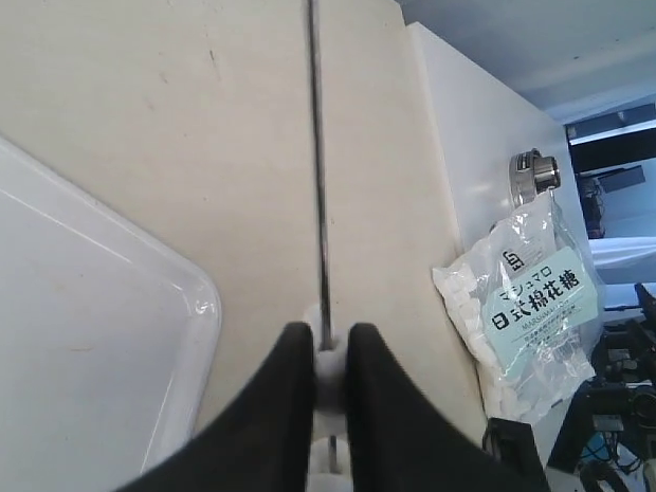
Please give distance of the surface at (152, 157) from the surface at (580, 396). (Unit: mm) 1384 mm.
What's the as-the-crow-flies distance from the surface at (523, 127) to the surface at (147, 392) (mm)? 1319 mm.
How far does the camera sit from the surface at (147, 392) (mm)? 291 mm.
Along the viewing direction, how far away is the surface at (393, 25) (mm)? 745 mm.
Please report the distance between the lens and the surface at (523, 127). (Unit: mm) 1386 mm.
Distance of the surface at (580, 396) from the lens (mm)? 1392 mm.
